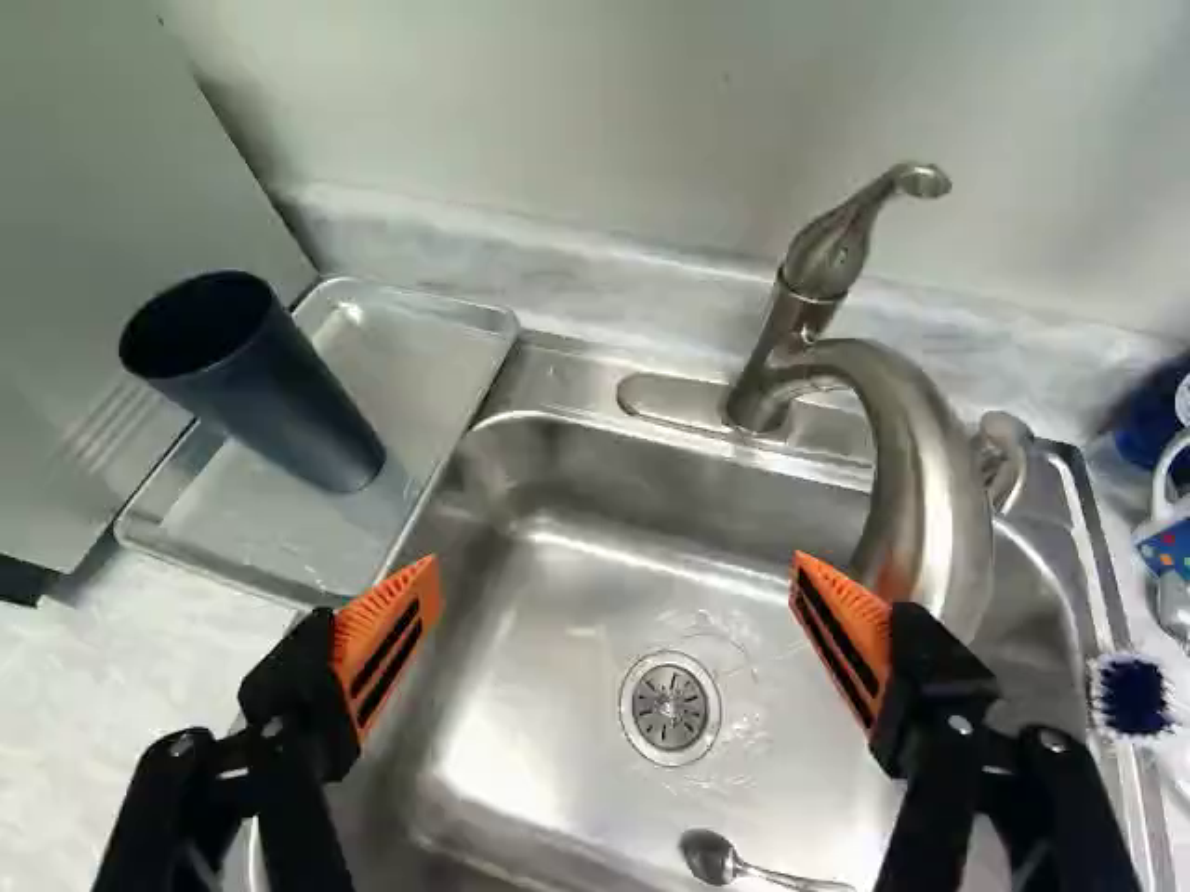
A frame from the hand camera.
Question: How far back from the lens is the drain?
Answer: 498mm.

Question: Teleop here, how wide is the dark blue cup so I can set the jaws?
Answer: 82mm.

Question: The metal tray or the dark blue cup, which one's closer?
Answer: The dark blue cup.

